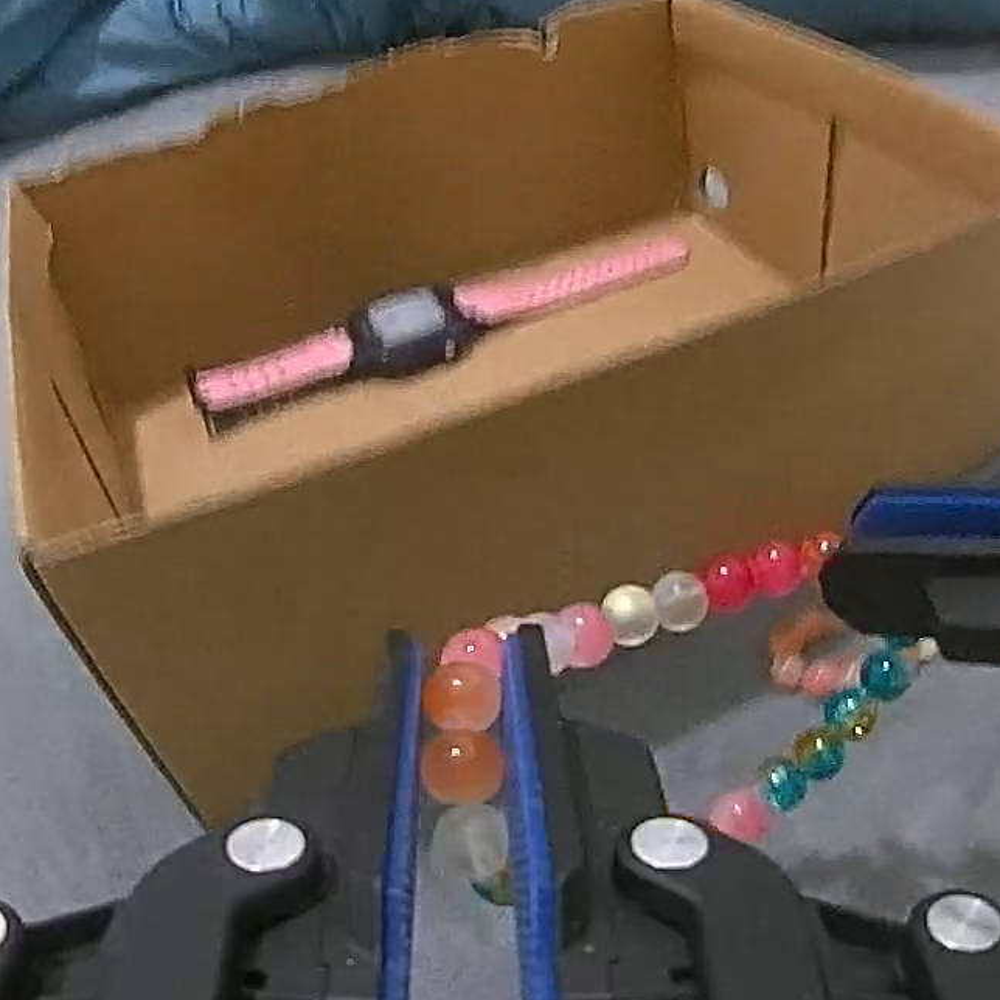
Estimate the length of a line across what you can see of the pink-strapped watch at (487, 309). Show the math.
Physical size: about 22.1 cm
Endpoints: (191, 394), (687, 252)
Apparent size = sqrt((687 - 191)^2 + (394 - 252)^2) = 516 px
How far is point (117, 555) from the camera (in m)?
0.17
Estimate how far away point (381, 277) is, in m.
0.40
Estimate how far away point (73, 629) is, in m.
0.18
